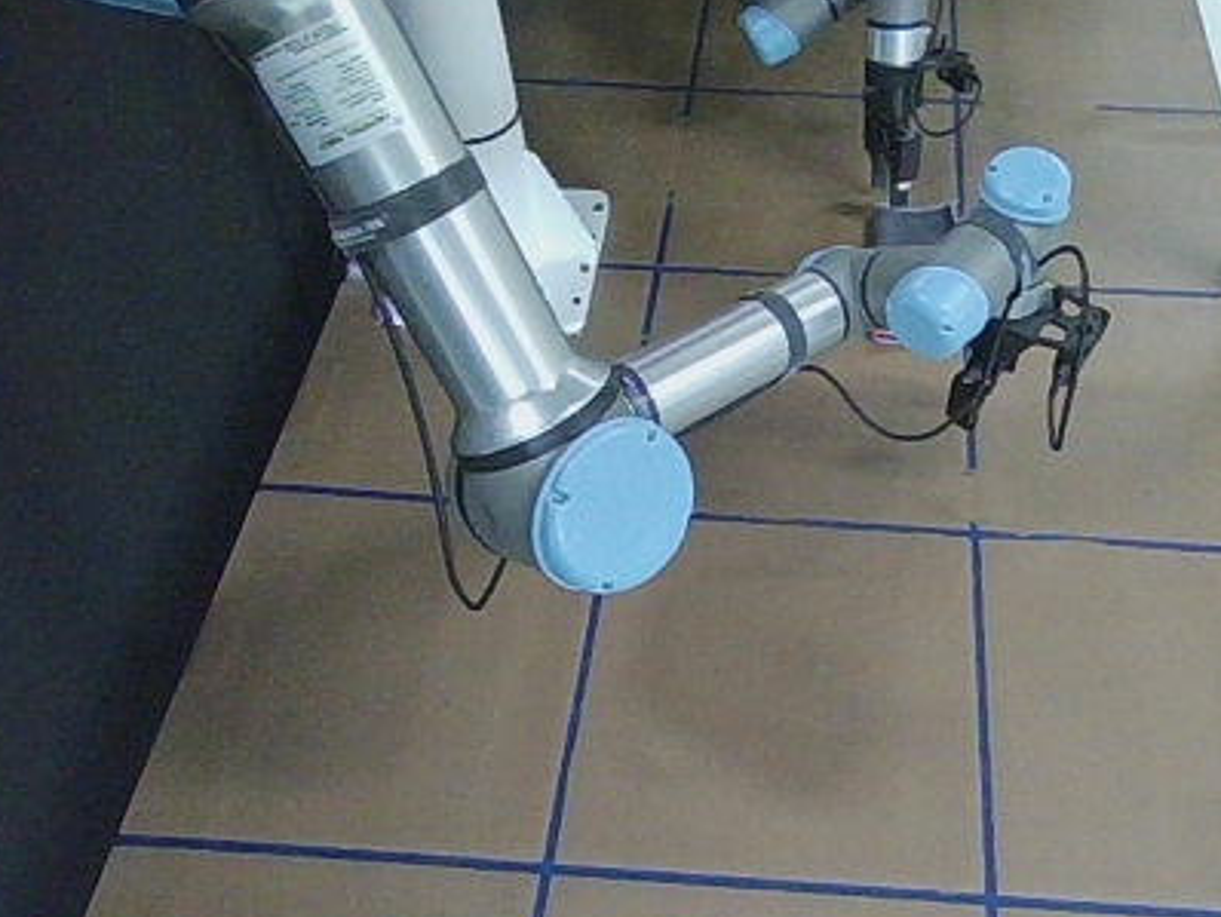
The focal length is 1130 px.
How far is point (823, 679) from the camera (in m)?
1.13
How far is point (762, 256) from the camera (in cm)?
149.8
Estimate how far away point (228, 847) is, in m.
1.03
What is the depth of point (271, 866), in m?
1.02
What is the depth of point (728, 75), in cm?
173.2
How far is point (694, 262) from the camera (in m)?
1.49
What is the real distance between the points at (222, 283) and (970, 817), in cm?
103.6
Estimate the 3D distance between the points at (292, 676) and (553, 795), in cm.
30.3
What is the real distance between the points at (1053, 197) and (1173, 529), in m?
0.46
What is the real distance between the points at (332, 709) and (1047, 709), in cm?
70.3
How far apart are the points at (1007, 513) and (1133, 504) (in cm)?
14.2
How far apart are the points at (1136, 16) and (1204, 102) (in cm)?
23.9
